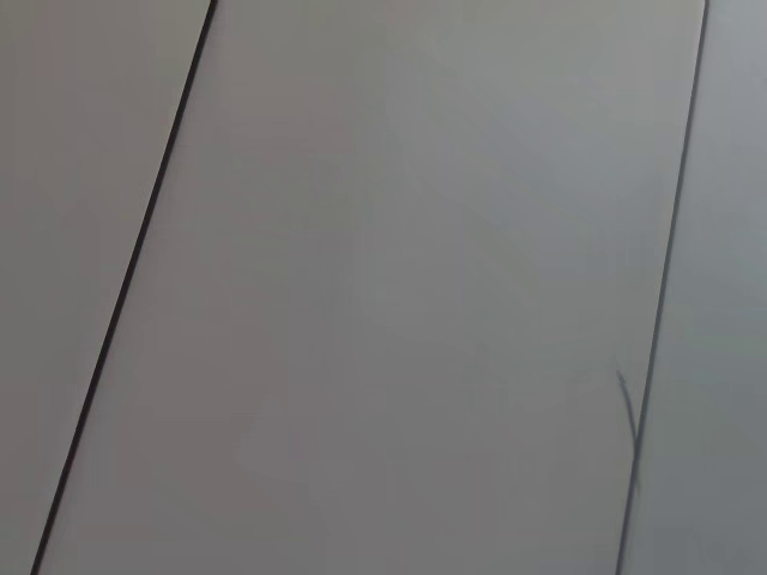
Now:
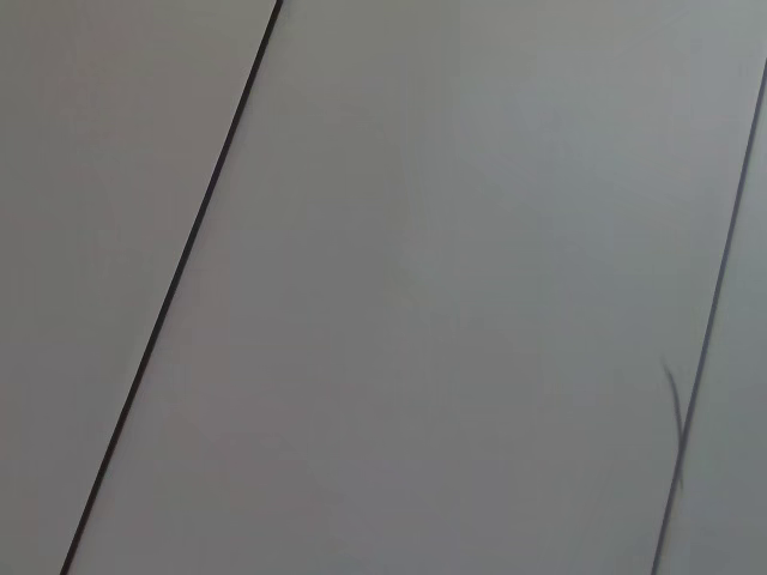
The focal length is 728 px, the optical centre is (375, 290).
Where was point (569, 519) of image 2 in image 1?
[529, 528]
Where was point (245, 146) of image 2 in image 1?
[179, 171]
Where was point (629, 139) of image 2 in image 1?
[571, 145]
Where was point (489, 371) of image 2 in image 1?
[442, 386]
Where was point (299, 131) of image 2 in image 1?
[235, 152]
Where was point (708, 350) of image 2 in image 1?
[657, 350]
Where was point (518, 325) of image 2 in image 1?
[469, 337]
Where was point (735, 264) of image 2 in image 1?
[679, 264]
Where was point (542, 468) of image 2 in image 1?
[499, 480]
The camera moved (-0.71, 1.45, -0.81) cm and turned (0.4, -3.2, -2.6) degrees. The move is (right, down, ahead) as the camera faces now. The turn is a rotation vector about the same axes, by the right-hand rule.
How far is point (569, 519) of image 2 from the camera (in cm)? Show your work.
Same point in image 1: (529, 528)
Lens distortion: small
With the camera's turn undone = (529, 528) rotated by (-0.4, 3.2, 2.6) degrees = (561, 545)
Parallax in y = 545 - 519 = 26 px
Pixels from centre = 545 - 290 = 255 px
Depth = (focal length × move down - pixels from centre × move ahead) / parallax = (728 × 1.45 - 255 × (-0.81)) / 26 = (1055.6 - (-206.55)) / 26 = 1262.15 / 26 = 48.5 cm
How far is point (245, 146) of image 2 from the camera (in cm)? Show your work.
Same point in image 1: (179, 171)
Lens distortion: small
With the camera's turn undone = (179, 171) rotated by (-0.4, 3.2, 2.6) degrees = (228, 170)
Parallax in y = 170 - 146 = 24 px
Pixels from centre = 170 - 290 = -120 px
Depth = (focal length × move down - pixels from centre × move ahead) / parallax = (728 × 1.45 - (-120) × (-0.81)) / 24 = (1055.6 - 97.2) / 24 = 958.4 / 24 = 39.9 cm
